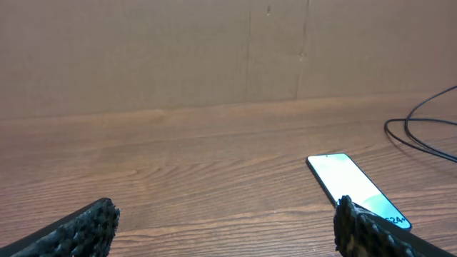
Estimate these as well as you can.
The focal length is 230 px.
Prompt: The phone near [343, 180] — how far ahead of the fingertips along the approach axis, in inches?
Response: about 8.3 in

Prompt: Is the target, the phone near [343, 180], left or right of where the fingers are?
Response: right

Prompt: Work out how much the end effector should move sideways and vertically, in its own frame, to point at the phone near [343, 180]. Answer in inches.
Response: right 6.9 in, then down 6.1 in

